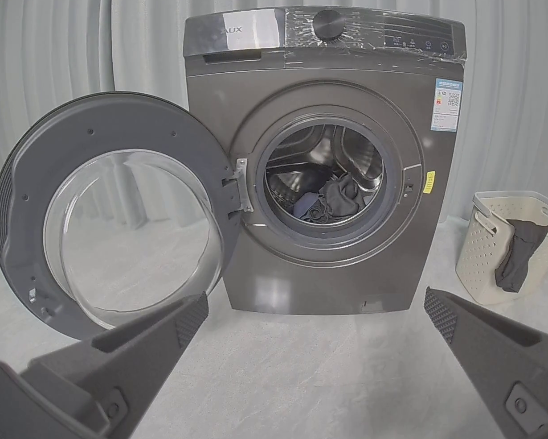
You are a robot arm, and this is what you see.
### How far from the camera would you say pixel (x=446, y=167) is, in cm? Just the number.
41.9

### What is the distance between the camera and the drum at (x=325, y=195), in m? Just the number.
0.665

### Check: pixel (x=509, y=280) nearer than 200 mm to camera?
No.

